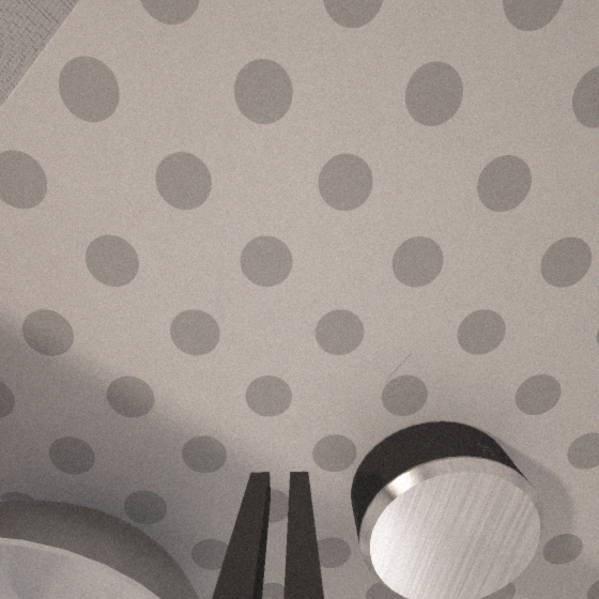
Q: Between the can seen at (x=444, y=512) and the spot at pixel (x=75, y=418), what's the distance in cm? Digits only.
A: 18
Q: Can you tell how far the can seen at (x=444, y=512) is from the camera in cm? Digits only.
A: 17
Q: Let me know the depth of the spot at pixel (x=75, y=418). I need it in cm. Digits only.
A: 19
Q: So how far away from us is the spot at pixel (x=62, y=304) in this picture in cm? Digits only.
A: 17
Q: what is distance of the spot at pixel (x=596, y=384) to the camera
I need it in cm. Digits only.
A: 19
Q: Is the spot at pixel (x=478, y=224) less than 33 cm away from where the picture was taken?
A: yes
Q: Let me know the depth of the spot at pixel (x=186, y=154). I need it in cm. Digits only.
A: 16
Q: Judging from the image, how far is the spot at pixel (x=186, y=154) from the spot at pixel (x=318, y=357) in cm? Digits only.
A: 11
